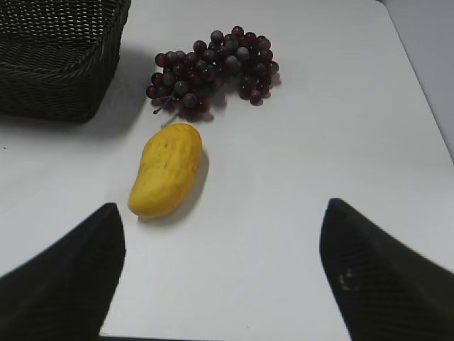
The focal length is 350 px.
Estimate the left/right move needed to align the gripper with the mango. Give it in millimeters. Reply in plain English.
The left/right gap between the gripper fingers and the mango measures 50 mm left.
How far in front of the tool tip does the mango sit along the gripper's axis, ignoring sideways offset (millimeters)? Reply in plain English.
The remaining forward travel before the fingers are even with the mango is 231 mm.
